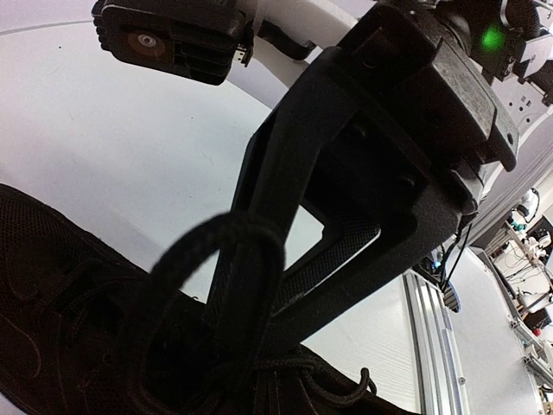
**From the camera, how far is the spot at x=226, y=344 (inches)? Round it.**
3

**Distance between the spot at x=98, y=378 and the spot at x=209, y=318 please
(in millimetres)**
44

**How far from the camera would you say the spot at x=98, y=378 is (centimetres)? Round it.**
7

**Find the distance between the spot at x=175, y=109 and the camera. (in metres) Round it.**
0.37

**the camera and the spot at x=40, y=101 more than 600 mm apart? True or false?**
False

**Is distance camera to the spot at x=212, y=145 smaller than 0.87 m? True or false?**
True

